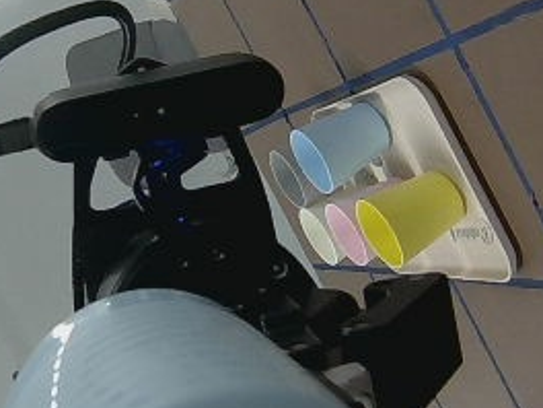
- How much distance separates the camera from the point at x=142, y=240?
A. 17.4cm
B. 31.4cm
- B.
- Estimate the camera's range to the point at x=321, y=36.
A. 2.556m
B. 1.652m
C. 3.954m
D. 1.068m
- D.
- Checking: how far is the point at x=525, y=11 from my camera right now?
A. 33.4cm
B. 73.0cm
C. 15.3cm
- B.
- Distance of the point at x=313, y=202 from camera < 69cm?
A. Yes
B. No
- B.
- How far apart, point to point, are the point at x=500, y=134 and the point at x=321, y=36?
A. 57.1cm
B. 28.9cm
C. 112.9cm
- B.
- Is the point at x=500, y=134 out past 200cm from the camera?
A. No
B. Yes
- A.
